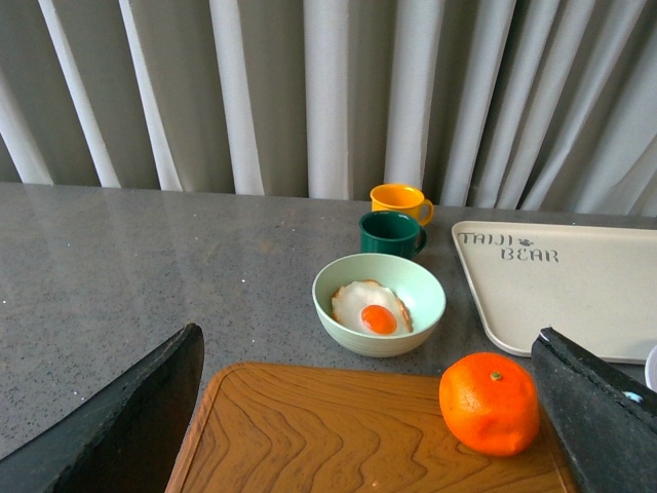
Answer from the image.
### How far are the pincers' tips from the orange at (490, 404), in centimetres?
22.6 centimetres

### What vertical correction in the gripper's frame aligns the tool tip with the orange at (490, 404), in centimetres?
16.4 centimetres down

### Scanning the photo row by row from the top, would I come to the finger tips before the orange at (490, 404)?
yes

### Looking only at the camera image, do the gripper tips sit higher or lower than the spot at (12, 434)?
higher

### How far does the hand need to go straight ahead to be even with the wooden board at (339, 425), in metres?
0.135 metres

